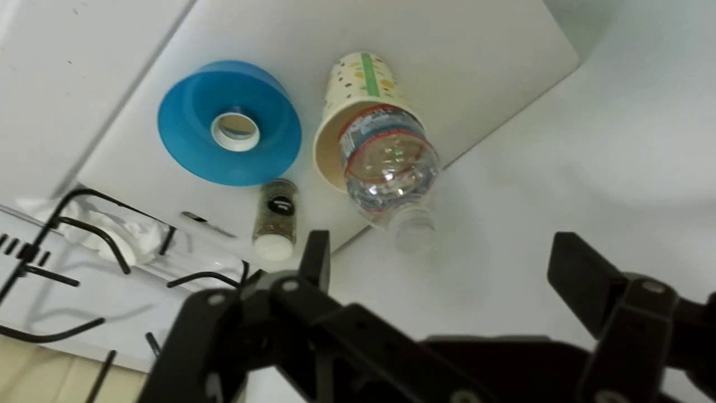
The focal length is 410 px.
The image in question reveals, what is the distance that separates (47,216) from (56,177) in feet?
0.198

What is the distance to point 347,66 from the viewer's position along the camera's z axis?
0.338 meters

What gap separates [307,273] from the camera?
0.124m

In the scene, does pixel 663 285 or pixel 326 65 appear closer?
pixel 663 285

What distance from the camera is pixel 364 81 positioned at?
0.966ft

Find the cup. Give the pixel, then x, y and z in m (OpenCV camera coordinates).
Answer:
[353,84], at (-0.005, -0.085, 0.294)

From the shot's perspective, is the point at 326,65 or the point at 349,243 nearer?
the point at 326,65

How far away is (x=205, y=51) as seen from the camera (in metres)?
0.353

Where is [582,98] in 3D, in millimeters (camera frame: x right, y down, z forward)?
(202, -95, 375)

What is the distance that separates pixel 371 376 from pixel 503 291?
296mm

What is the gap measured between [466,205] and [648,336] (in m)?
0.339

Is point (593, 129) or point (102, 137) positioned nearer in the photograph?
point (593, 129)

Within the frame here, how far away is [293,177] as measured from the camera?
45.4cm

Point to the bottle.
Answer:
(391, 159)

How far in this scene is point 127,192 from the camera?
45.3 cm

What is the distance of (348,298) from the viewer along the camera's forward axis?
49.8 cm

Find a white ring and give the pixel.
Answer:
[235,132]

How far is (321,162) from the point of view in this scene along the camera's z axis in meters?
0.290

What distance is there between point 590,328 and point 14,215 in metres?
0.576

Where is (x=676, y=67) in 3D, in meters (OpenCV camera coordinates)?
(0.249, -0.107, 0.325)

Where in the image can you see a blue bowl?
(182,120)
